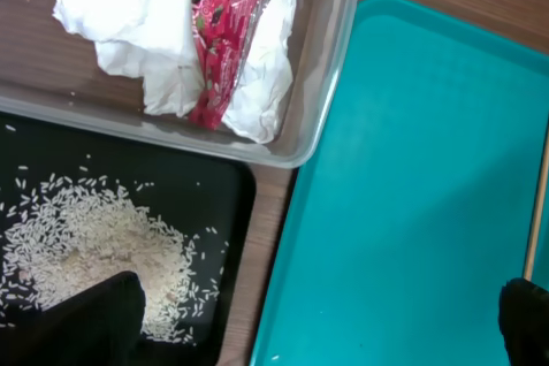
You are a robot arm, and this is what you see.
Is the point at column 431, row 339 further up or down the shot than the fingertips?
down

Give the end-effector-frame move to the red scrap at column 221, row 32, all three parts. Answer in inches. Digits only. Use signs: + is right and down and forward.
-3.0, -1.4, +9.0

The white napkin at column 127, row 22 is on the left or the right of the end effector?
left

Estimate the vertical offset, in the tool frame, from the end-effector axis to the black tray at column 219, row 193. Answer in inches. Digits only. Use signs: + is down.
+3.9

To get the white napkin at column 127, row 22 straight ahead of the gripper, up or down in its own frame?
up

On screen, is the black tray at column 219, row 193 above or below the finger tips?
above

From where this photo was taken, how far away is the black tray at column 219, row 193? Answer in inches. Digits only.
12.9

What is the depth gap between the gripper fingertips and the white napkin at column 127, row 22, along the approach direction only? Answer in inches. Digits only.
9.2

